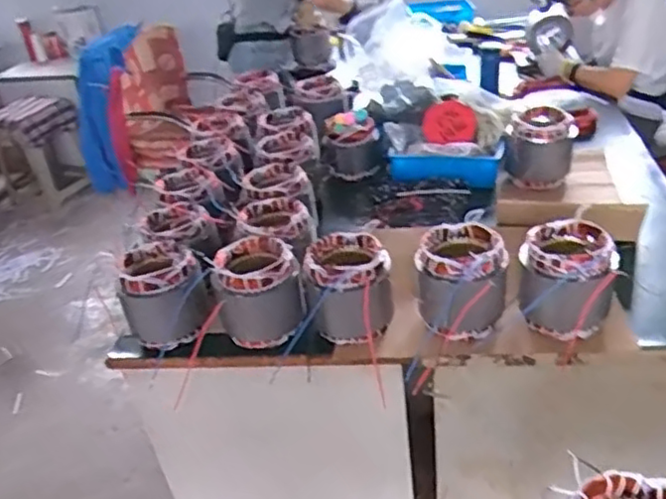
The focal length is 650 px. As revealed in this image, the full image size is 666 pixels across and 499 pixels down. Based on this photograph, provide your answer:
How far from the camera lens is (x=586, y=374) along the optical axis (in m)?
1.183

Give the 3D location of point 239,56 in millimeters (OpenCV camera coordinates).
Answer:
(-390, -809, 2813)

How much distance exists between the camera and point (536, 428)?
50.18 inches

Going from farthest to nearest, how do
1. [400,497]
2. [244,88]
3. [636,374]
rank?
1. [244,88]
2. [400,497]
3. [636,374]

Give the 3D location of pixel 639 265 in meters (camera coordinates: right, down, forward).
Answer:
(0.649, 0.034, 1.368)

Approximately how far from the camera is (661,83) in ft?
7.982

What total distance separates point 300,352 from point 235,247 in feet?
0.796

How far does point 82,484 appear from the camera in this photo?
2.061 meters

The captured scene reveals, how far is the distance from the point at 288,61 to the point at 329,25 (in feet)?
0.768

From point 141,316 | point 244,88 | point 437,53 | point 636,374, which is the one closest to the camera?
point 636,374

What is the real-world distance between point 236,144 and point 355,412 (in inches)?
32.28

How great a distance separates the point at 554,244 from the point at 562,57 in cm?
172.9

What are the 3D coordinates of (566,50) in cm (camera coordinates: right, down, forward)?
(92.4, -78.8, 261.7)

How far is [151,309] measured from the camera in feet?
4.114

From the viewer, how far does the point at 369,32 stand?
2.049 metres

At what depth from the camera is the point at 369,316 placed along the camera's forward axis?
118.2cm

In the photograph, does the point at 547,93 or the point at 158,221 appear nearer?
the point at 158,221

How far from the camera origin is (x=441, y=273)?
1.140 metres

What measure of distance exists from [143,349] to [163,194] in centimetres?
41.6

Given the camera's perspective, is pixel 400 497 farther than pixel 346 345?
Yes

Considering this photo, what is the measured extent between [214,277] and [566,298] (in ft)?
2.052

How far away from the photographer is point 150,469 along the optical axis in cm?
203.7
